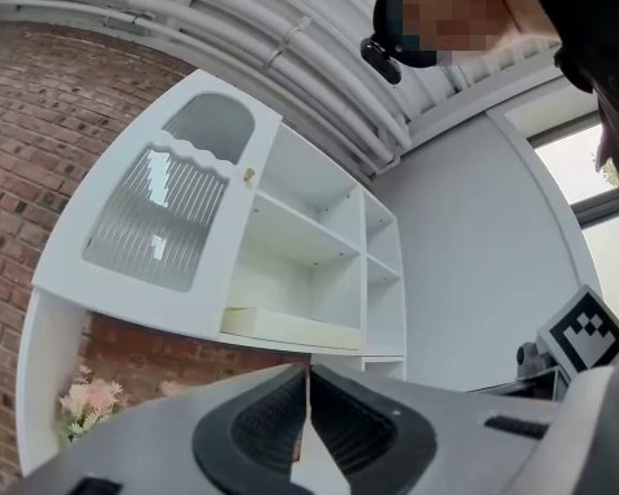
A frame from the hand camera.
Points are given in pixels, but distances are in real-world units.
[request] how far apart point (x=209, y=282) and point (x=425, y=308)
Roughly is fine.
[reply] 111 cm
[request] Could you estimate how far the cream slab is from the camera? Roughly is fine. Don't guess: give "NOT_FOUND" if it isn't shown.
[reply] 37 cm
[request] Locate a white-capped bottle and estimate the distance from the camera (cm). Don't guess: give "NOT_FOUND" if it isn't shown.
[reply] NOT_FOUND
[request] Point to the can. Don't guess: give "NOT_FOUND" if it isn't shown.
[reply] NOT_FOUND
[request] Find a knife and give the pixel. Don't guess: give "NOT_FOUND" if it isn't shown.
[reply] NOT_FOUND
